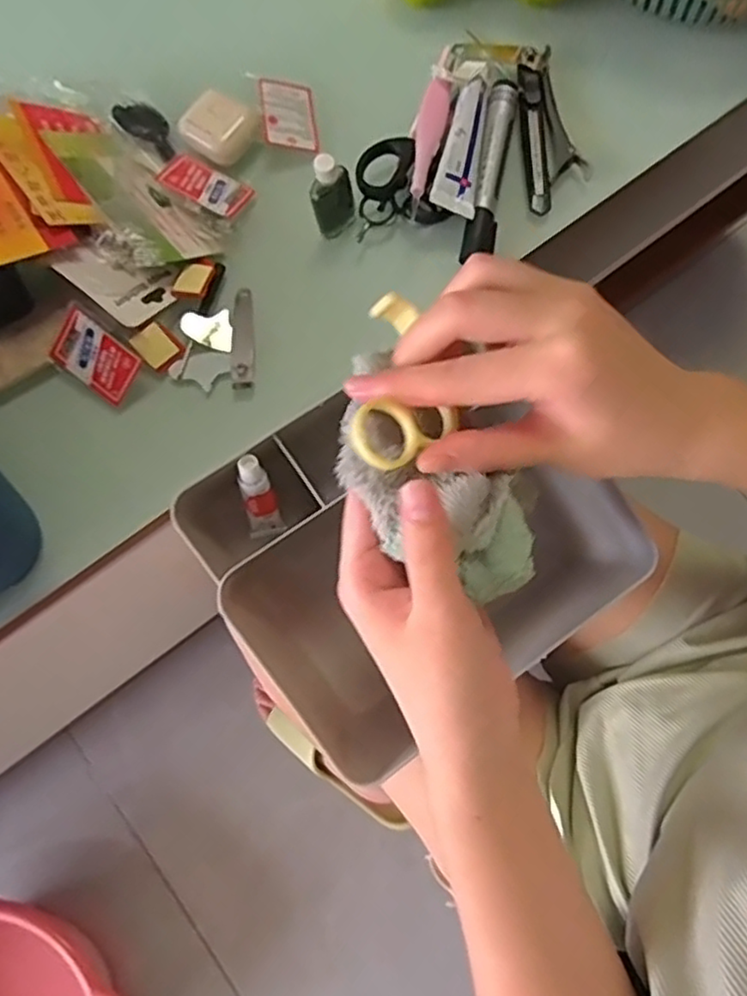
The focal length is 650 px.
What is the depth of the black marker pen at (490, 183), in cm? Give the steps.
Opposite edges: (508, 79), (476, 253)
Actual span across the view ~ 11.6 cm
Span in pixels = sqrt((508 - 476)**2 + (253 - 79)**2) = 177 px
Distance from the camera = focal length * actual span / span in pixels = 650 * 11.6 / 177 = 42.6 cm
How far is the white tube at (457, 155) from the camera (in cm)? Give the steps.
Opposite edges: (479, 74), (462, 217)
Actual span across the view ~ 9.2 cm
Span in pixels = sqrt((479 - 462)**2 + (217 - 74)**2) = 144 px
Distance from the camera = focal length * actual span / span in pixels = 650 * 9.2 / 144 = 41.5 cm
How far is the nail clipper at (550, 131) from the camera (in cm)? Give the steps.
Opposite edges: (528, 47), (546, 214)
Actual span across the view ~ 11.3 cm
Span in pixels = sqrt((546 - 528)**2 + (214 - 47)**2) = 168 px
Distance from the camera = focal length * actual span / span in pixels = 650 * 11.3 / 168 = 43.7 cm
